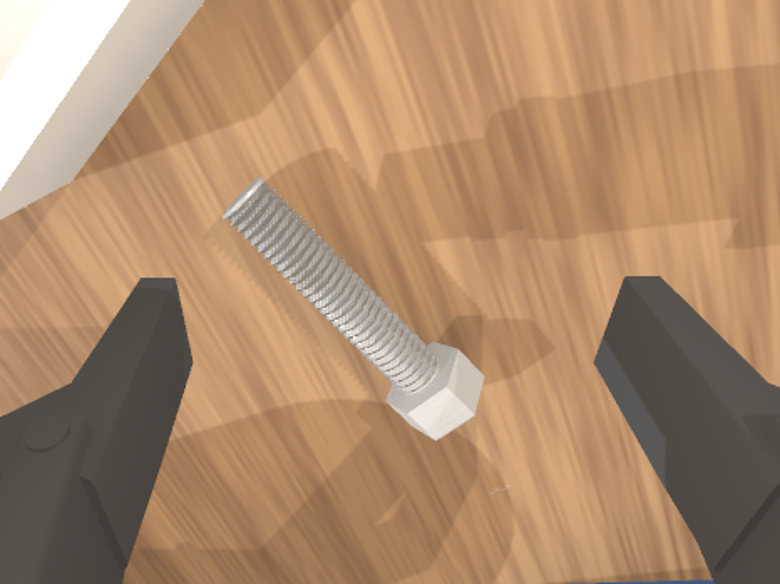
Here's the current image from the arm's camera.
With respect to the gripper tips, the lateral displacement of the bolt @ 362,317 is 0.5 cm to the left.
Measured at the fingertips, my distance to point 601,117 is 6.2 cm.
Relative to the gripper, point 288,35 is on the left.
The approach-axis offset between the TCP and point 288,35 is 4.1 cm.
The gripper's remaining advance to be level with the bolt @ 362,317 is 1.7 cm.
